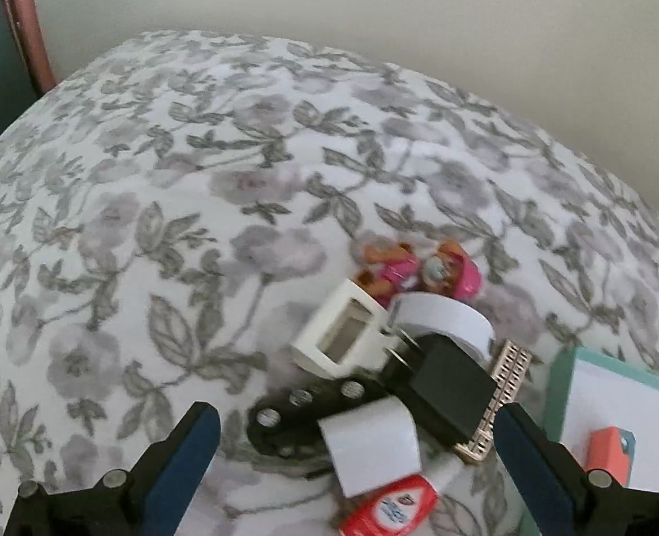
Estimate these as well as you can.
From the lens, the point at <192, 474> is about 8.1 cm away.
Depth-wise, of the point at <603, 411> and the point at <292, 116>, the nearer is the point at <603, 411>.
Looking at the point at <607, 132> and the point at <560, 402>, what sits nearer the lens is the point at <560, 402>.
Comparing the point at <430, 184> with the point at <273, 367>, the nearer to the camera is the point at <273, 367>.
